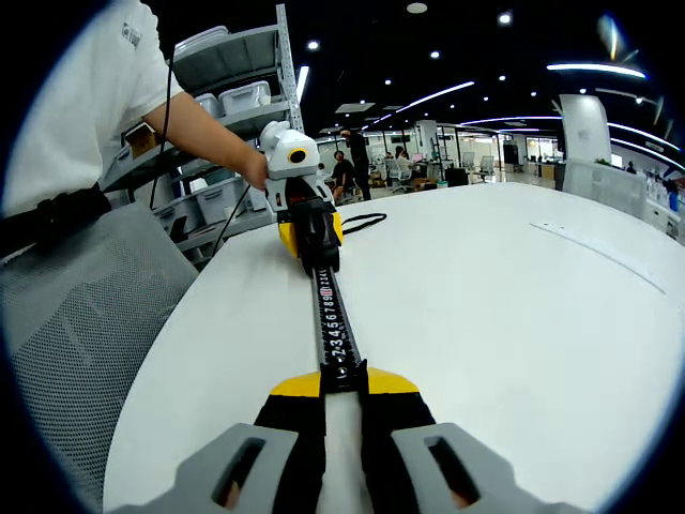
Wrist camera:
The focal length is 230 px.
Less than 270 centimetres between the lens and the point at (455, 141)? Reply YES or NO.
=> NO.
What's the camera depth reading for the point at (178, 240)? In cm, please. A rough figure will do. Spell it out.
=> Ninety-eight centimetres.
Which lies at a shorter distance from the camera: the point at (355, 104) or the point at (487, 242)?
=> The point at (487, 242).
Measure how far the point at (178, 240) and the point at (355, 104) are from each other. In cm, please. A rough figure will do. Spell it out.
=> Five hundred twelve centimetres.
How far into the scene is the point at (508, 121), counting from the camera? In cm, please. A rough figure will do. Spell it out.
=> Four hundred twenty-four centimetres.
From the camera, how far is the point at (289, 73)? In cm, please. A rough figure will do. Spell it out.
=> Seventy-six centimetres.
